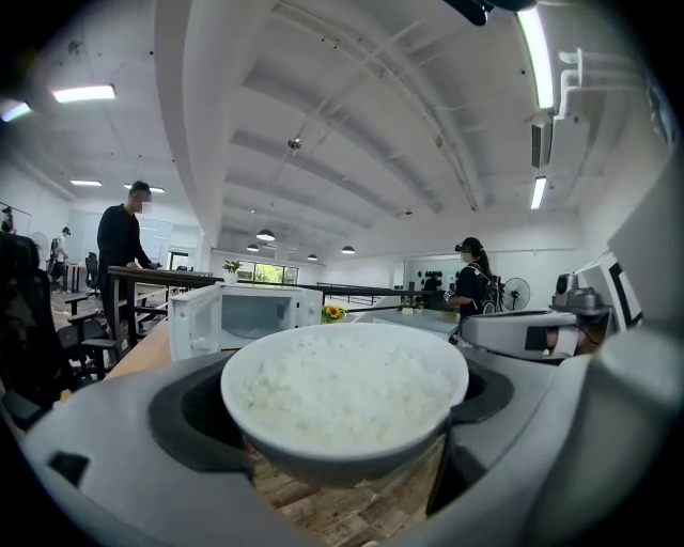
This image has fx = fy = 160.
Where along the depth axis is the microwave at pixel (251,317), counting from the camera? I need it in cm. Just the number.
76.9
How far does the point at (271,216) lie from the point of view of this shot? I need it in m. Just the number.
5.283
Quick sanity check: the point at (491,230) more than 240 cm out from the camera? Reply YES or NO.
YES.
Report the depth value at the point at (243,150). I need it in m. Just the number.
2.634
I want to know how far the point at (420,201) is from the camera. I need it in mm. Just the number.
4120
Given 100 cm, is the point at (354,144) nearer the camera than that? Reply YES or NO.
NO.
